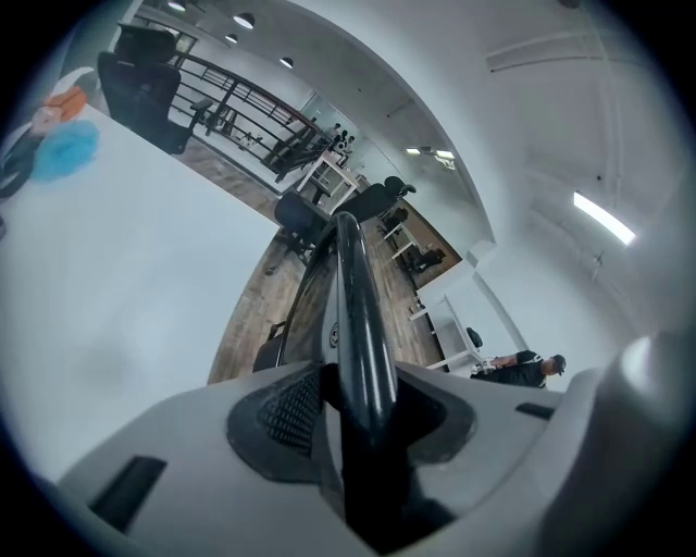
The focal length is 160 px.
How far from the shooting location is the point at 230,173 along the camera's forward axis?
1.575 m

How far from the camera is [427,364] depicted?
7.533 feet

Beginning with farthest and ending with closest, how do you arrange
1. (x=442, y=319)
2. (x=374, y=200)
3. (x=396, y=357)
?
(x=442, y=319)
(x=396, y=357)
(x=374, y=200)

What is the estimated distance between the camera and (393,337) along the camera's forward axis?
2.036 m

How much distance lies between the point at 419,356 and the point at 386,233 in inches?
169.02

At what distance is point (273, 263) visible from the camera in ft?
4.412

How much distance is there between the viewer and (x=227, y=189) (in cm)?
141.4

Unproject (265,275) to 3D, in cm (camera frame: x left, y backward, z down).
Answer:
(66.6, -122.0, -3.3)

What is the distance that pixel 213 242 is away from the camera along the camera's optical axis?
0.250 m

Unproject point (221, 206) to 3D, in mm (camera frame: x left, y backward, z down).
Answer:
(296, -303, -171)

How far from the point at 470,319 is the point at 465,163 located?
2.797 m

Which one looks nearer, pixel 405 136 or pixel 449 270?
pixel 449 270

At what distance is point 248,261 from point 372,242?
3887mm

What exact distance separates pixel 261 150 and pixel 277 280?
2.809 m

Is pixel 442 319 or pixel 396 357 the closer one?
pixel 396 357

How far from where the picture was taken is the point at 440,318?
3264 mm

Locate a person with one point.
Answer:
(532, 368)

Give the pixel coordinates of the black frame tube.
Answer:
[353, 293]

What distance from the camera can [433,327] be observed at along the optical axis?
3.317 m
